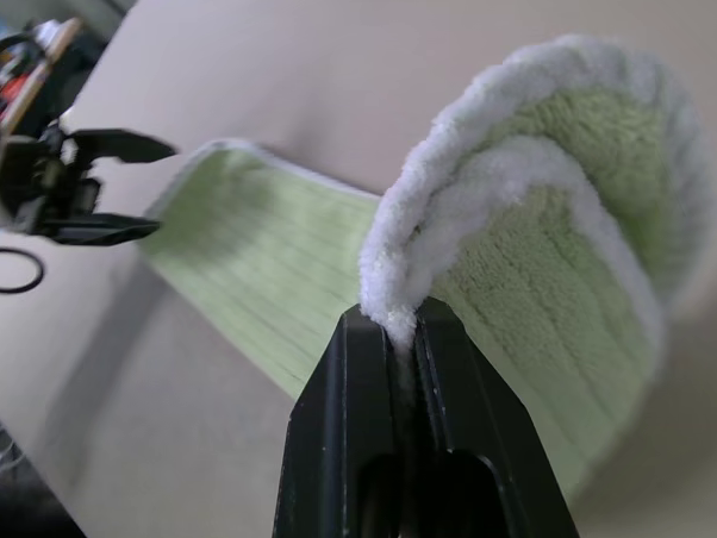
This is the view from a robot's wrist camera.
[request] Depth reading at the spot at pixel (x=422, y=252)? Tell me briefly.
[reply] About 0.085 m.
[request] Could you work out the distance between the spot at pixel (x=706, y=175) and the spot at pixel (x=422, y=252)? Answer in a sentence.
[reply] The distance is about 0.078 m.
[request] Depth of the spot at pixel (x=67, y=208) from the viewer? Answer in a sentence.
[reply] That's 0.311 m.
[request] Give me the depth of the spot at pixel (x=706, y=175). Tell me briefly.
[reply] Approximately 0.112 m.
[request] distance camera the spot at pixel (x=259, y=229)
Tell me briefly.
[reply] Roughly 0.310 m from the viewpoint.
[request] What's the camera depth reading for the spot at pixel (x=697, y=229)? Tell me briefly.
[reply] Roughly 0.119 m.
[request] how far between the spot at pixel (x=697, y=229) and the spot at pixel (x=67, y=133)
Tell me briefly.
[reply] Close to 0.362 m.
